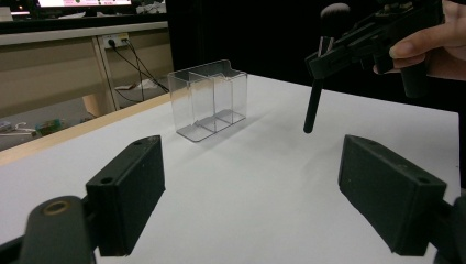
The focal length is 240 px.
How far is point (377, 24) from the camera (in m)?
0.271
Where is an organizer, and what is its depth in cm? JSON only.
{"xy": [208, 86], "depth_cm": 35.5}
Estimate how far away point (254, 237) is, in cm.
23.2
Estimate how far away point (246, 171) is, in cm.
32.1
